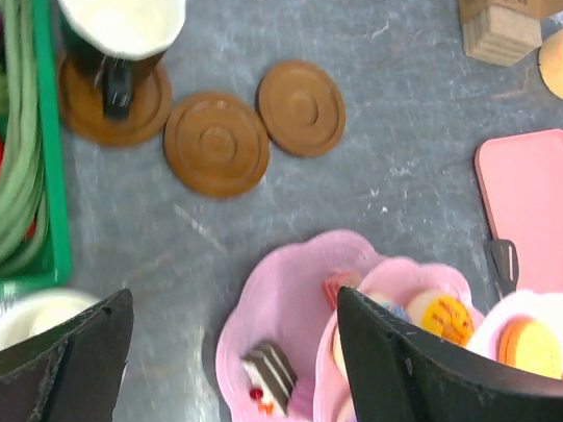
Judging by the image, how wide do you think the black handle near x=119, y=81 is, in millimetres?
Around 21 millimetres, I'd say.
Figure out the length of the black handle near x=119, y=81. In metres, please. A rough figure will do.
Probably 0.04 metres.
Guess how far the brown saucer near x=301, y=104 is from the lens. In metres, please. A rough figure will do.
0.45 metres or so.
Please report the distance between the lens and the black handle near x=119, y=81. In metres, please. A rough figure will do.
It's 0.28 metres away.
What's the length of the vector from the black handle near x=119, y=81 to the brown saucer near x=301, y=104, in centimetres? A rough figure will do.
approx 23 centimetres
